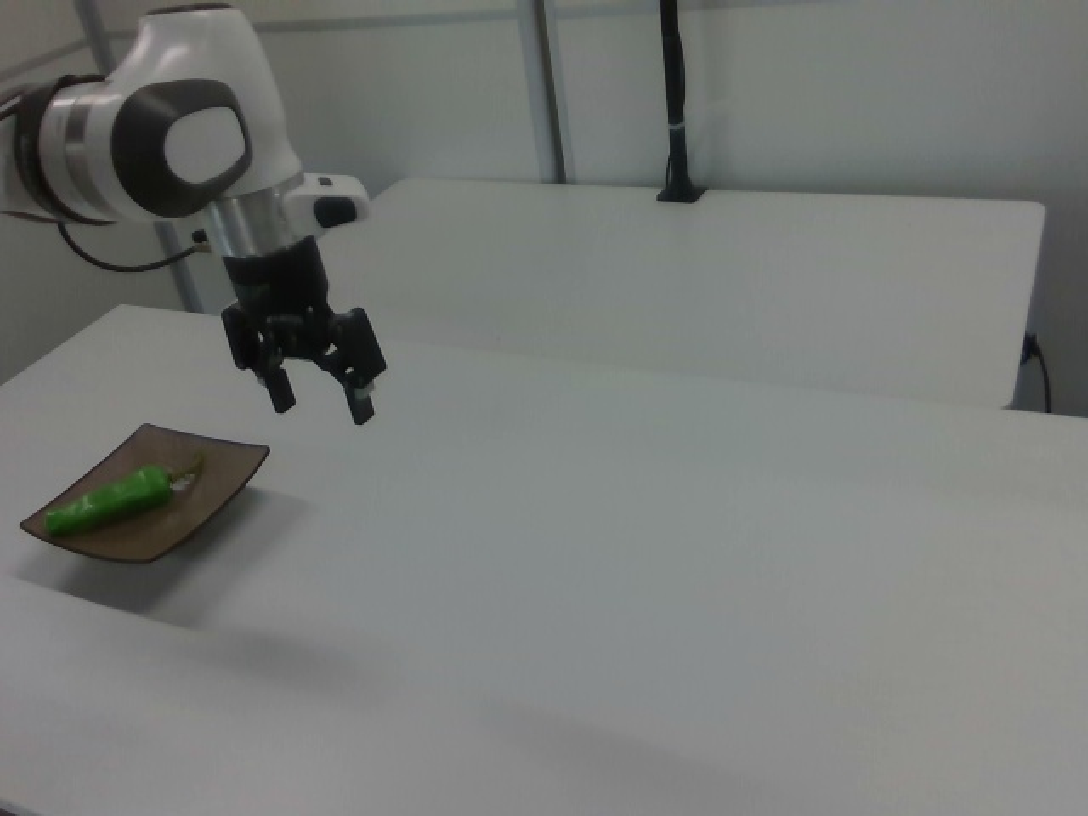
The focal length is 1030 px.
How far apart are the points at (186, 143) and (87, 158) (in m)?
0.06
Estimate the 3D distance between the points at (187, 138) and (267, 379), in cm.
27.4
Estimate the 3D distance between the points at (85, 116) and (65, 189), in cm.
5.6
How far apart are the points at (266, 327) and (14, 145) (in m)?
0.24
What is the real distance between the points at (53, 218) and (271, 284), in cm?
16.1
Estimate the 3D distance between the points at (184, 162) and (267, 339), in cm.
21.0
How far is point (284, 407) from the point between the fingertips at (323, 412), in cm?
4.3
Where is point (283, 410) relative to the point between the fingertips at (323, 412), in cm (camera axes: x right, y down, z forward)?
-4.1, -0.1, 1.6
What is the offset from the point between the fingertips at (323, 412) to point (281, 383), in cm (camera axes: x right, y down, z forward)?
-4.1, -2.6, 1.1
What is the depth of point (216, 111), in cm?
71.2
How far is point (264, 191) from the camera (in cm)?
78.3
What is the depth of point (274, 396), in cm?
92.8
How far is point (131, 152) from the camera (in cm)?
67.4
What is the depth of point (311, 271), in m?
0.84
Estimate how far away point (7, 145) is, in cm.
71.4
